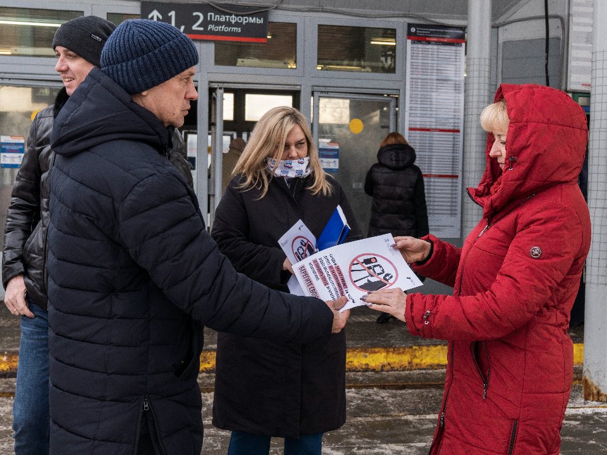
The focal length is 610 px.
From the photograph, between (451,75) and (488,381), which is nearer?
(488,381)

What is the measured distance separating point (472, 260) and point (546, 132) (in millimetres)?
502

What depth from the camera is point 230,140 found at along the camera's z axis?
8.56 metres

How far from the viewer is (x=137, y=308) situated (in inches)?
68.4

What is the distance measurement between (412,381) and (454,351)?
3374 millimetres

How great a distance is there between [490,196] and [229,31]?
609cm

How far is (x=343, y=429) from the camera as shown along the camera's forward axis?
4.29 metres

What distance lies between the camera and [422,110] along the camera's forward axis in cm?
802

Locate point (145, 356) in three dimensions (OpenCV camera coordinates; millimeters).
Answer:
(-449, 368, 1744)

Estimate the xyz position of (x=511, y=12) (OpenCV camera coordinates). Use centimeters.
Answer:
(269, -277, 791)

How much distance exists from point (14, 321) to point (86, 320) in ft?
18.3

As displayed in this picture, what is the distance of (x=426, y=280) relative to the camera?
8.03 meters

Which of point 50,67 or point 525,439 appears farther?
point 50,67

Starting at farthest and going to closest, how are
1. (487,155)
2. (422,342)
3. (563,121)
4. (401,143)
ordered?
(401,143) → (422,342) → (487,155) → (563,121)

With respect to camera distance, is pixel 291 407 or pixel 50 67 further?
pixel 50 67

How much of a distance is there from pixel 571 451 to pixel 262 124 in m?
2.88

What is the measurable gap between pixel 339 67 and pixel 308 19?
72 cm

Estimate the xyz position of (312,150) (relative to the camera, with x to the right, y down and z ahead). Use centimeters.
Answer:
(5, -39, 307)

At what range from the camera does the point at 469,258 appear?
7.14 ft

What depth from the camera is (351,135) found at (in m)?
8.13

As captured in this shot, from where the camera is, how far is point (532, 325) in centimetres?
201

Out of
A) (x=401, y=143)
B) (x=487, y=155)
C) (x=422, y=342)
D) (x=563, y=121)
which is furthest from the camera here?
(x=401, y=143)

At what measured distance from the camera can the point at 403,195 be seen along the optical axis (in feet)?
22.7
